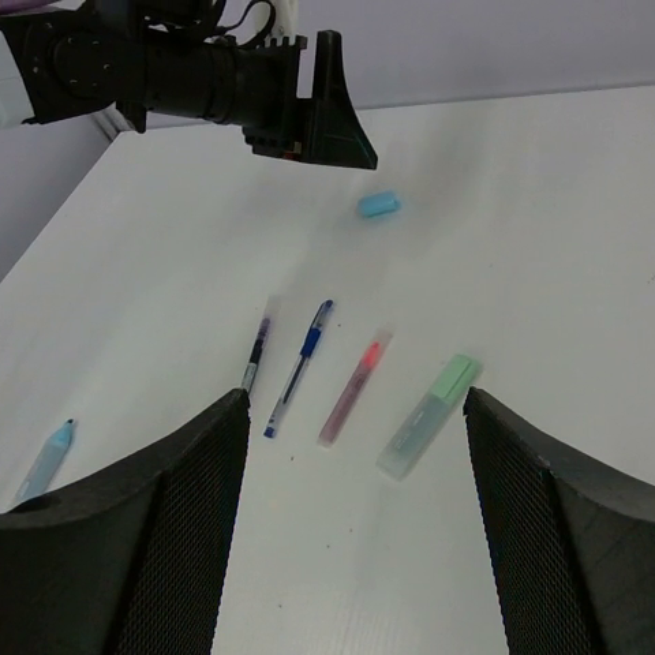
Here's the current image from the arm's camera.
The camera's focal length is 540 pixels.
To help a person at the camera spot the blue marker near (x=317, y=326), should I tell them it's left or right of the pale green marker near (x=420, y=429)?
left
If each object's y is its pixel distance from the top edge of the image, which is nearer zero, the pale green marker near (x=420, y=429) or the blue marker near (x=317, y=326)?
the blue marker
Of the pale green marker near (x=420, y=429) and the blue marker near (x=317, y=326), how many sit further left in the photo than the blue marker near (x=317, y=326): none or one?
none
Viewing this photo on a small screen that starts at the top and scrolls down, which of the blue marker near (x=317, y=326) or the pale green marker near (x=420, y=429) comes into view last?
the pale green marker
